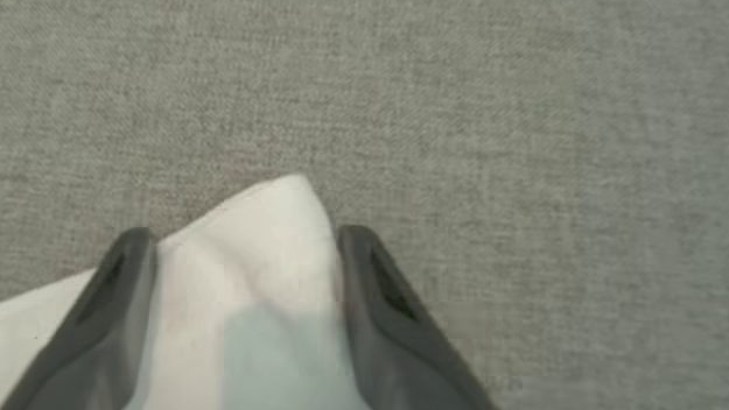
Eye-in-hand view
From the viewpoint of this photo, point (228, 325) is 9.6 cm away.
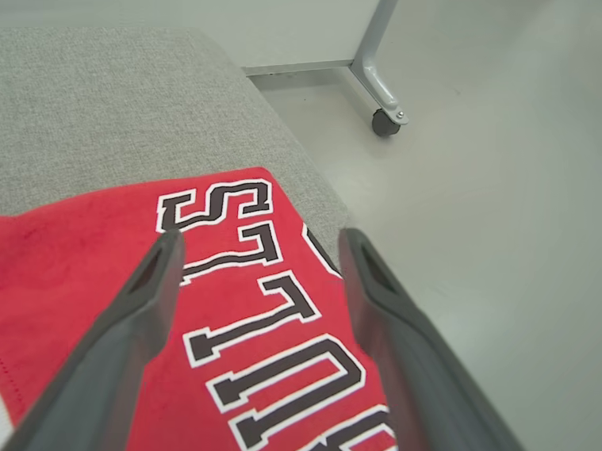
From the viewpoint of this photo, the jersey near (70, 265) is 15.1 cm away.
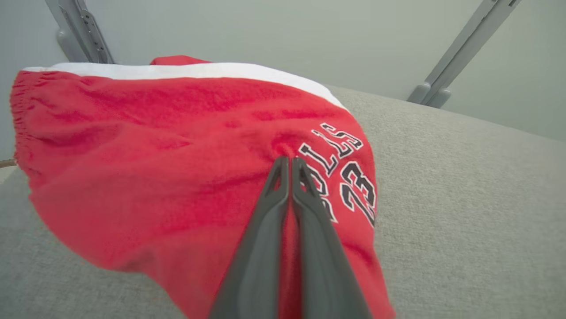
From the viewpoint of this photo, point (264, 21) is 54.6 cm away.
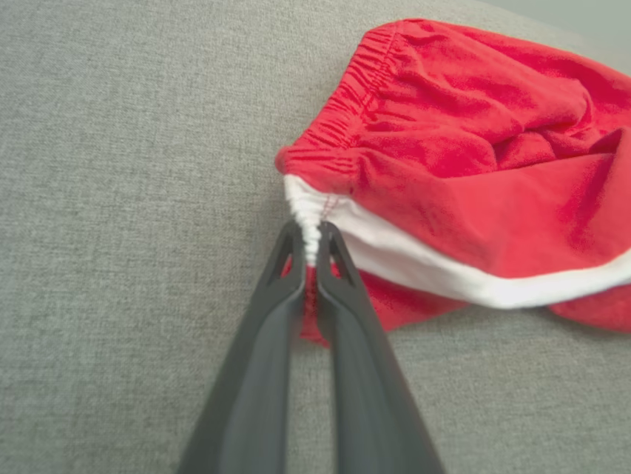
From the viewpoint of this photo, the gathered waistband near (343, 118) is 15.1 cm away.
